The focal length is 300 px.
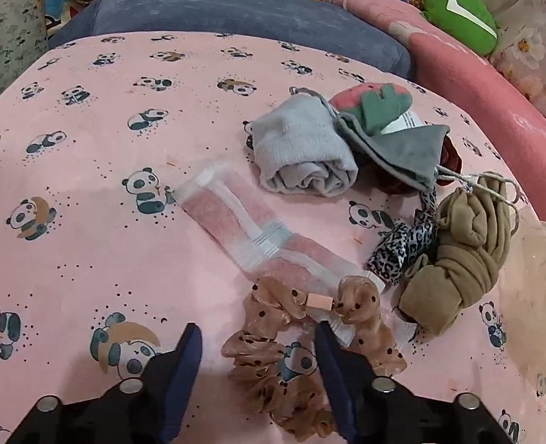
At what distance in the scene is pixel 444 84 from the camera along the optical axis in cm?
55.2

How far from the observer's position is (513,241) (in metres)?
0.231

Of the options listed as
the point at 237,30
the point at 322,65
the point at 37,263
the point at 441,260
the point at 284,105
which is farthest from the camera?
the point at 237,30

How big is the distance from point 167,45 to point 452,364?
1.323 feet

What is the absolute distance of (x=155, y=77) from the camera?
9.56 inches

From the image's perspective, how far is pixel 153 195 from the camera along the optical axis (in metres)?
0.160

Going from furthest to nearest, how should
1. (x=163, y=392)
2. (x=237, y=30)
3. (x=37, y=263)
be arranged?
1. (x=237, y=30)
2. (x=37, y=263)
3. (x=163, y=392)

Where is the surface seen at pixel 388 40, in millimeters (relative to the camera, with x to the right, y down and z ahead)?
(293, -461, 612)

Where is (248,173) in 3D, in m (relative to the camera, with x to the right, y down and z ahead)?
(-0.015, -0.030, 0.184)

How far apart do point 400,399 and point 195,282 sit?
0.338ft

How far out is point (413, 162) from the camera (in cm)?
16.3

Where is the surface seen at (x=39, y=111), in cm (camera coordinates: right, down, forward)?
(-20.3, -10.5, 19.0)

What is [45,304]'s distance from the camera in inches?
4.30

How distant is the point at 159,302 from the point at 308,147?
0.110 m

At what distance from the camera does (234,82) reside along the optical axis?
0.842 feet

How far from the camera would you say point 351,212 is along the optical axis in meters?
0.187

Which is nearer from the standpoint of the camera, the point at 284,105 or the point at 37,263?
the point at 37,263

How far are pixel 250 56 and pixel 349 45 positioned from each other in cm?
36.5

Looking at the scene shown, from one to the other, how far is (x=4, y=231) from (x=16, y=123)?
12.6 centimetres

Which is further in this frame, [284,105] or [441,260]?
[284,105]

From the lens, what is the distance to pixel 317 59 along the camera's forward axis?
1.104ft

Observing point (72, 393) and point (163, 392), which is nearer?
point (163, 392)

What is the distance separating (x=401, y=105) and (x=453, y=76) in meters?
0.526
